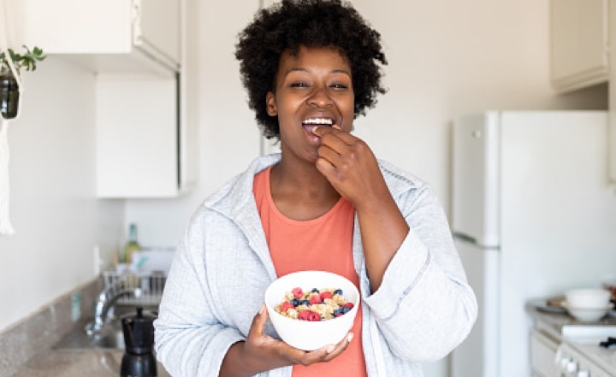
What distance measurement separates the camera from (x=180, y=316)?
1.19 metres

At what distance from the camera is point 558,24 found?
3314 millimetres

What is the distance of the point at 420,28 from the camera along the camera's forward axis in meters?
3.46

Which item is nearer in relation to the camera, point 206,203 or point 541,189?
point 206,203

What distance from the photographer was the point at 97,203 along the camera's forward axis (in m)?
2.89

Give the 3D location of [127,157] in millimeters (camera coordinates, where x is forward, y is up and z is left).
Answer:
(2871, 127, 743)

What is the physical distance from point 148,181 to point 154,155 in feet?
0.37

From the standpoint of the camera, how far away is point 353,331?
3.80 ft

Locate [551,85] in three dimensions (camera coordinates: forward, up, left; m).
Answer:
(3.41, 0.51, -1.19)

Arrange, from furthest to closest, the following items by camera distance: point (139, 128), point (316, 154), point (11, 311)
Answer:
point (139, 128) → point (11, 311) → point (316, 154)

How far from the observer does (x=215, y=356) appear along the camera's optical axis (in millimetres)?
1139

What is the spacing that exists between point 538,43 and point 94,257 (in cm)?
232

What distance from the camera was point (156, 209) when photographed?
3379 millimetres

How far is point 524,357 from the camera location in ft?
9.46

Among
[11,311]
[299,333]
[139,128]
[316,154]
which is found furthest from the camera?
[139,128]

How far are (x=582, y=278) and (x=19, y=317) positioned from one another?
2170 millimetres

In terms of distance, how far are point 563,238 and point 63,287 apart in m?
1.97

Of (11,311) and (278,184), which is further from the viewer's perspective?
(11,311)

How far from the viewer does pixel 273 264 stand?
3.98ft

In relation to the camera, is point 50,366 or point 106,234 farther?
point 106,234

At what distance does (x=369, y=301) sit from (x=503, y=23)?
2.73 metres

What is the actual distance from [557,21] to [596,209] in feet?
3.20

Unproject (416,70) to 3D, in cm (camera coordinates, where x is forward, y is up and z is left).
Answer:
(346, 59, -54)
